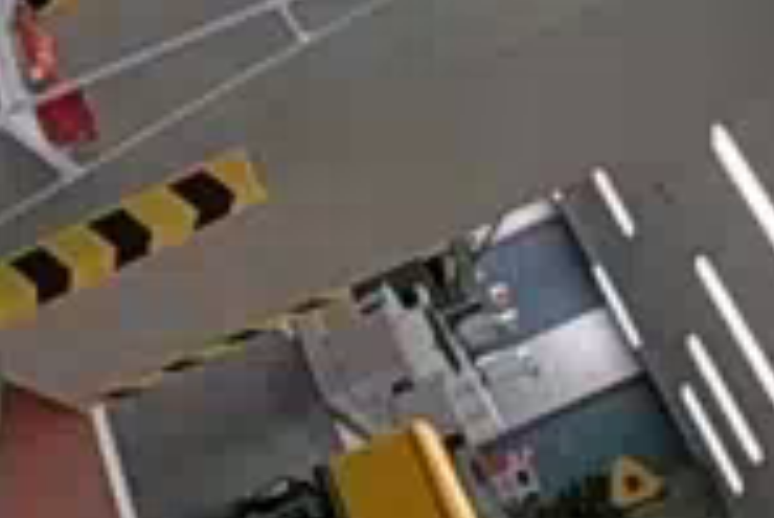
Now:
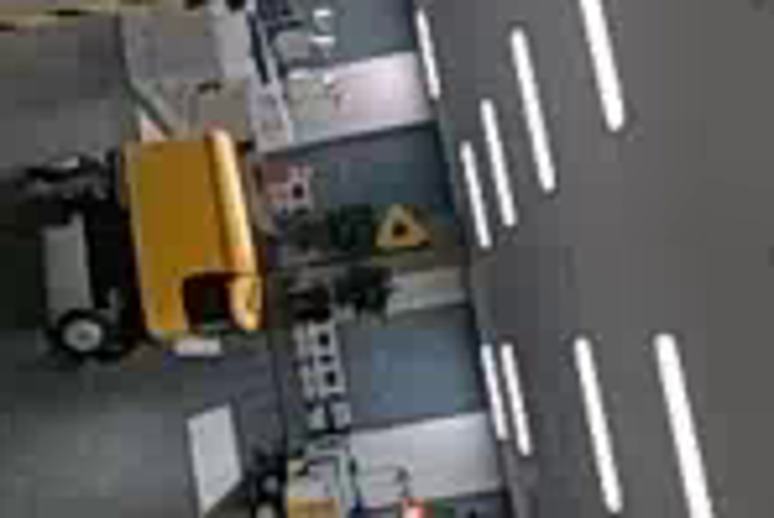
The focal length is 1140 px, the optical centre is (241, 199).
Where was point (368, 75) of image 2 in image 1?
[562, 341]
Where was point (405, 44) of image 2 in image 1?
[590, 301]
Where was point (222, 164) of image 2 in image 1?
[430, 454]
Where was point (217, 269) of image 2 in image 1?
out of view
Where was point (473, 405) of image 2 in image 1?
out of view
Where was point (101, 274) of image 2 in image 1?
out of view
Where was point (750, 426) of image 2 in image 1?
out of view
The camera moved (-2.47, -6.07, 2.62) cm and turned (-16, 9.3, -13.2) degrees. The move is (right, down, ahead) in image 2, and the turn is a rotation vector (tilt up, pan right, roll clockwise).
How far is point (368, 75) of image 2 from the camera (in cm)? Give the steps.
Same point in image 1: (562, 341)
Lens distortion: small
Corrected for the turn = (562, 341) rotated by (16, -9.3, 13.2) degrees = (366, 70)
Parallax in y = 70 - 75 = -5 px, too small to triangulate
Depth by eye ≈ 1154.9 cm
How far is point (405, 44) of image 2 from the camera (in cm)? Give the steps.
Same point in image 1: (590, 301)
Lens distortion: small
Corrected for the turn = (590, 301) rotated by (16, -9.3, 13.2) degrees = (402, 39)
Parallax in y = 39 - 44 = -5 px, too small to triangulate
Depth by eye ≈ 1153.2 cm
